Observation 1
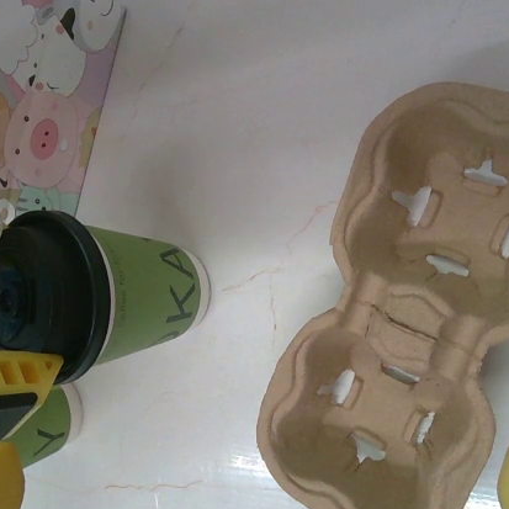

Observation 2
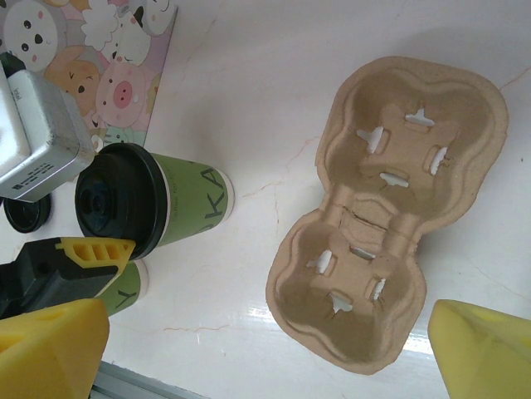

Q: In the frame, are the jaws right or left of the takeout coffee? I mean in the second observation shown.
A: right
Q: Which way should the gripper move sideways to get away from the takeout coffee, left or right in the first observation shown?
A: right
